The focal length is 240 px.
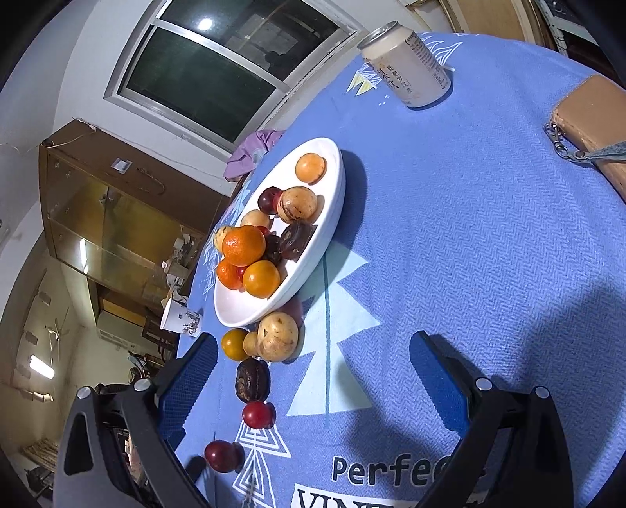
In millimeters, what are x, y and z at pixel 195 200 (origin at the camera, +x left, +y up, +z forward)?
(745, 412, 1338)

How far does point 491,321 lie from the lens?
9.2cm

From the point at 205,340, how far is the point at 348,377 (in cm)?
9.9

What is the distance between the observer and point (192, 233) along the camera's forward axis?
130.1 cm

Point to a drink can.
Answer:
(407, 65)

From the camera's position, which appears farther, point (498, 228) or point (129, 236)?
point (129, 236)

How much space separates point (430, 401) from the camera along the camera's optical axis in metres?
0.100

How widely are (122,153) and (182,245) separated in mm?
874

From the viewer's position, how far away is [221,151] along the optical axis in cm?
137.8

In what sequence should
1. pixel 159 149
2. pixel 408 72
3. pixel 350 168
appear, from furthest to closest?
pixel 159 149, pixel 350 168, pixel 408 72

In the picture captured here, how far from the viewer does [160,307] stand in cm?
189.1

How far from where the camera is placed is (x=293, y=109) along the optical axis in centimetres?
115.5

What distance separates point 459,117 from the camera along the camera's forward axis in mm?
150

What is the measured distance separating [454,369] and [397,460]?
72 mm

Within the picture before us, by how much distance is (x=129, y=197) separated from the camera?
0.987 m

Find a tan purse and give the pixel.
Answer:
(595, 125)

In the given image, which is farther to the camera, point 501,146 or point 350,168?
point 350,168

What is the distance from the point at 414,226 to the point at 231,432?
0.294m

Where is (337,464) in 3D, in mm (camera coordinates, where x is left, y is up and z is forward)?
(-15, -131, 119)
